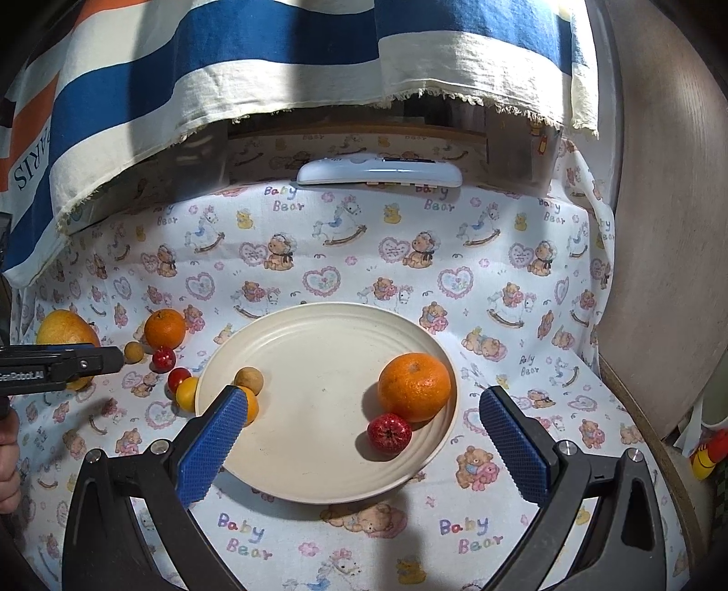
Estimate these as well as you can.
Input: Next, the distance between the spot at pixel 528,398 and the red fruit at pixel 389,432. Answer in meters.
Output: 0.172 meters
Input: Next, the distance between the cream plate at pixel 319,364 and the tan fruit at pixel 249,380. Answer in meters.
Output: 0.063 meters
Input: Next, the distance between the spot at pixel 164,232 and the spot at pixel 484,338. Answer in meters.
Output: 0.351 meters
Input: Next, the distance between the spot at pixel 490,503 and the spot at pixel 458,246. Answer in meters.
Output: 0.221 meters
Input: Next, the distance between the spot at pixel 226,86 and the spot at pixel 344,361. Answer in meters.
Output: 0.241 meters
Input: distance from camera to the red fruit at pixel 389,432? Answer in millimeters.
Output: 158 millimeters
